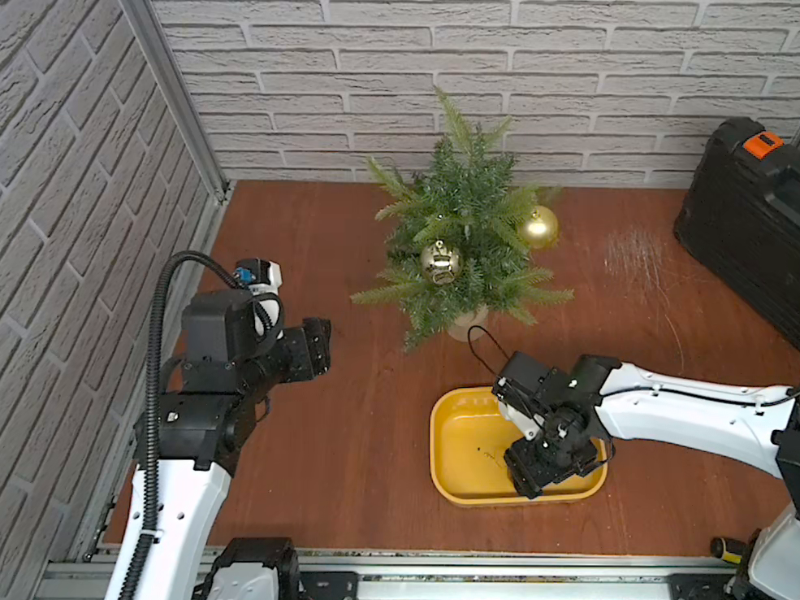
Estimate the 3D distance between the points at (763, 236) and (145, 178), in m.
1.020
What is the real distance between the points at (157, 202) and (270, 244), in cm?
20.8
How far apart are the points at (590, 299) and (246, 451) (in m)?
0.619
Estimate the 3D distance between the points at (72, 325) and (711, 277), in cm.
103.7
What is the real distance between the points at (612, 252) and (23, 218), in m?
0.921
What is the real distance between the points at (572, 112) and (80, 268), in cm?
85.8
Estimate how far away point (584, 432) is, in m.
0.618
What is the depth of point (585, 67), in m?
1.062
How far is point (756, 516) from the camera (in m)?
0.838
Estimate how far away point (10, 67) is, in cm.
69.7
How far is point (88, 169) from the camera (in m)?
0.843
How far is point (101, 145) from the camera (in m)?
0.878
